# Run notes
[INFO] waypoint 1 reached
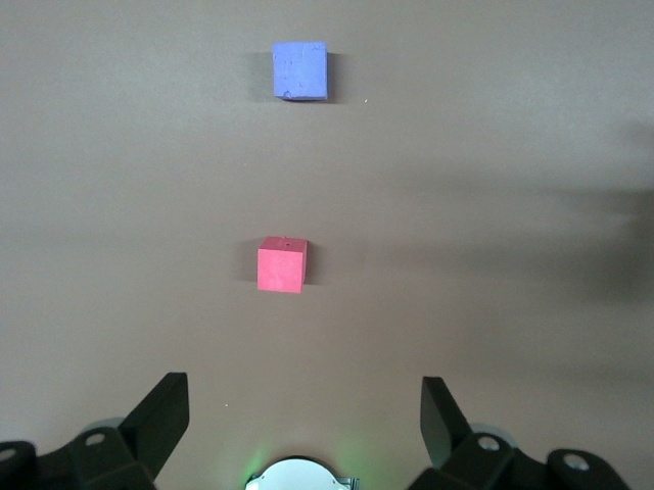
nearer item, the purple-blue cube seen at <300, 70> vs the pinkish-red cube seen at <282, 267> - the purple-blue cube
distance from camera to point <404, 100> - 51.9cm
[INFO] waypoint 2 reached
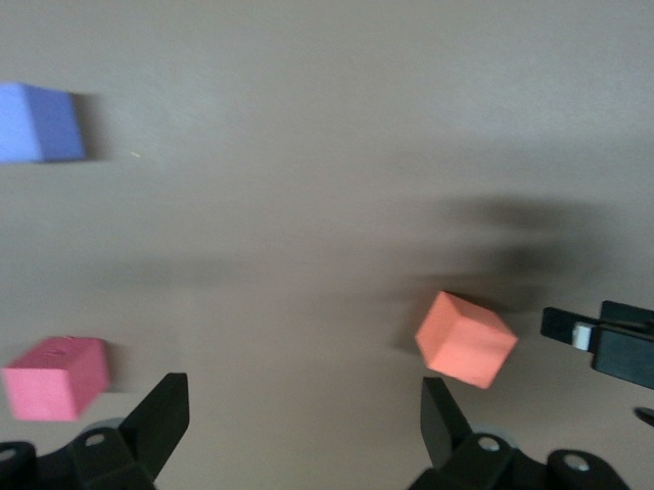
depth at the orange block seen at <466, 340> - 35.9cm
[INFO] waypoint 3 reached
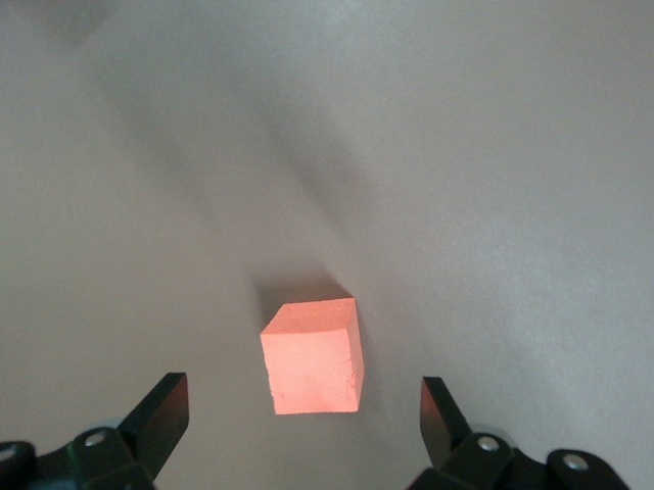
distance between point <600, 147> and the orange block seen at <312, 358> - 23.7cm
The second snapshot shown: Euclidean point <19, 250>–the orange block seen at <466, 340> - 45.0cm
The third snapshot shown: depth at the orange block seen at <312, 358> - 26.1cm
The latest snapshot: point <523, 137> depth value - 26.7cm
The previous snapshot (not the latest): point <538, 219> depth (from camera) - 38.8cm
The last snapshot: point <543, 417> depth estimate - 30.7cm
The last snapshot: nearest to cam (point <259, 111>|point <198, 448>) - point <259, 111>
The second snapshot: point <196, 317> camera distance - 41.9cm
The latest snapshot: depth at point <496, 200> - 27.9cm
